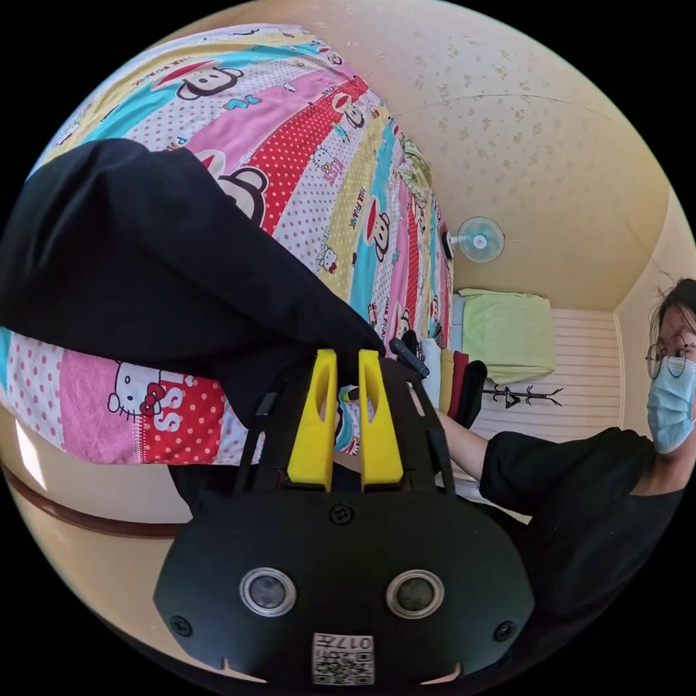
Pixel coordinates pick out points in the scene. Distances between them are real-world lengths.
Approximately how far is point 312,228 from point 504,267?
2266mm

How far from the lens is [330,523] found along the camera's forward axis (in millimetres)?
44

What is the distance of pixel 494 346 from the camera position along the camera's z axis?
2.003m

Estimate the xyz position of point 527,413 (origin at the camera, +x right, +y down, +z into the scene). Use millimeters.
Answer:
(2197, 716, 1922)

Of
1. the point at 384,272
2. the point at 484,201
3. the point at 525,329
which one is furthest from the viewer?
the point at 525,329

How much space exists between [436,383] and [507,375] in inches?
76.87

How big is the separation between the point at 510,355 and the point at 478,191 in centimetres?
171.6

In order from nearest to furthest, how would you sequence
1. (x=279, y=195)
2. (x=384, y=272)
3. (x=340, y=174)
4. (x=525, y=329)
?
(x=279, y=195)
(x=340, y=174)
(x=384, y=272)
(x=525, y=329)

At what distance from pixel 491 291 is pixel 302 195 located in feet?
8.409

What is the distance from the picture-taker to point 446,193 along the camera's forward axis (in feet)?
3.917

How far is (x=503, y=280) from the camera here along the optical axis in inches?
74.56

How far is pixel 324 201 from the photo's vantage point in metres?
0.399

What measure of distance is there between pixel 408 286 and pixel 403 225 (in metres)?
0.292

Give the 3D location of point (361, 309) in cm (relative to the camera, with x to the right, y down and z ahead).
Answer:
(2.8, -12.7, 54.5)

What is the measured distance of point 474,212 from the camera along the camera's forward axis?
4.140 feet

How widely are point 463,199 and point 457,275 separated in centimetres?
102.7

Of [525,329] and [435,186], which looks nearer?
[435,186]

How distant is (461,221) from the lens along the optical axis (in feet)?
4.597

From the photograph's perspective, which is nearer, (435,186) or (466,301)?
(435,186)

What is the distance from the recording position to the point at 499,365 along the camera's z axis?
6.459 feet

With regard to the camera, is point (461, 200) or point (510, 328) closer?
point (461, 200)

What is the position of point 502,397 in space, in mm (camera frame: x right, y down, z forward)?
(1885, 516, 2102)

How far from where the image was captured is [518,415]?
1974 mm
